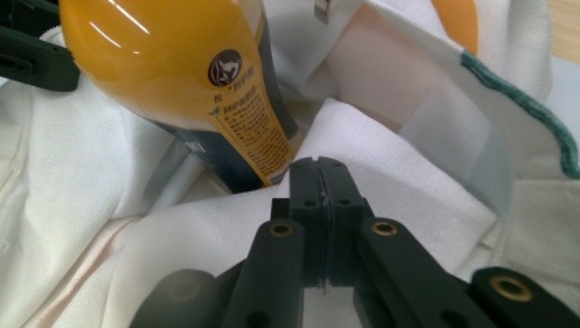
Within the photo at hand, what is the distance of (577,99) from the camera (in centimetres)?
17.5

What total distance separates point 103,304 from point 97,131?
9.8 centimetres

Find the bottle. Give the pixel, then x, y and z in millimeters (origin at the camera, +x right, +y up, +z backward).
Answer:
[199, 88], at (-26, 22, -84)

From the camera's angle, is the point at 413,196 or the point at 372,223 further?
the point at 413,196

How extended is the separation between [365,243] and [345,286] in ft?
0.07

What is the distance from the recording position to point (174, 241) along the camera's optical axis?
125 millimetres

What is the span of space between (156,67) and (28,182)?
0.15m

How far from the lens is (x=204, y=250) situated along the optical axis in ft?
0.41

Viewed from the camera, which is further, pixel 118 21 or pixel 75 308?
pixel 75 308

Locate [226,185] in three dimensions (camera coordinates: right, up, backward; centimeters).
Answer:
(-3.2, -1.1, -15.3)

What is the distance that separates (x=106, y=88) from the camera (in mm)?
84

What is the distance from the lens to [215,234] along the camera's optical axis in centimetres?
12.8

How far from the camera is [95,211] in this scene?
5.84 inches

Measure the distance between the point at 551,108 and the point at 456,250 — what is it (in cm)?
14.4

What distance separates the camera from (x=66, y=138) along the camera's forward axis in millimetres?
177

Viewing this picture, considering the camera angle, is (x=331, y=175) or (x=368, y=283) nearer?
(x=368, y=283)

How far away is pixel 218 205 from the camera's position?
0.14 metres

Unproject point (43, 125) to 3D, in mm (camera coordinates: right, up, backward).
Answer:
(-151, 24, -180)
